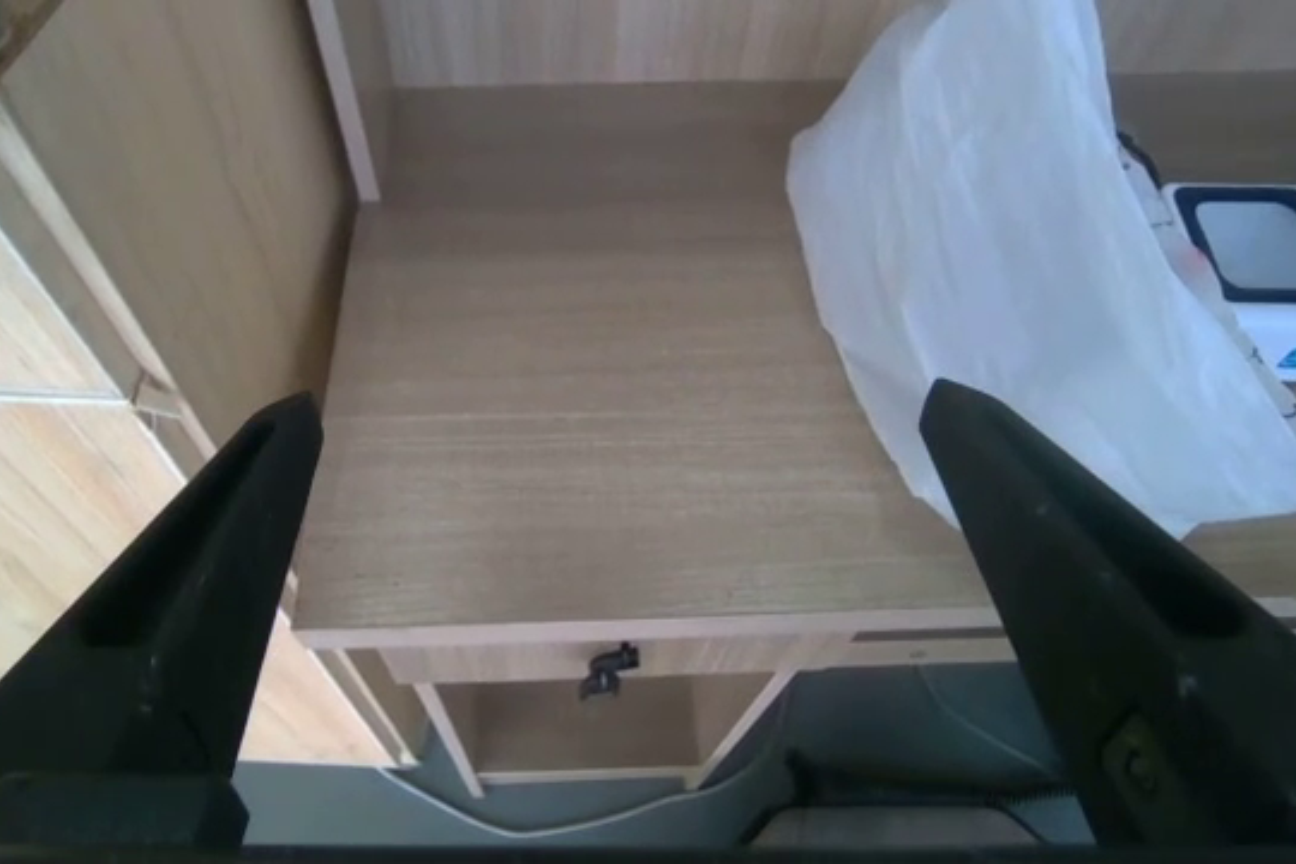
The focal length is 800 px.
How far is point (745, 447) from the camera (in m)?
0.442
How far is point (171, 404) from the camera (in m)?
0.350
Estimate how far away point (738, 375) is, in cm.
47.1
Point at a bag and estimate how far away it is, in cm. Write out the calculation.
Location: (994, 284)
Opposite edges: (853, 383), (1153, 237)
Apparent size = √((1153 - 853)² + (383 - 237)²) = 334 px
True size ≈ 15.6 cm
Depth = focal length × true size / apparent size = 800 × 15.6 / 334 = 37.4 cm
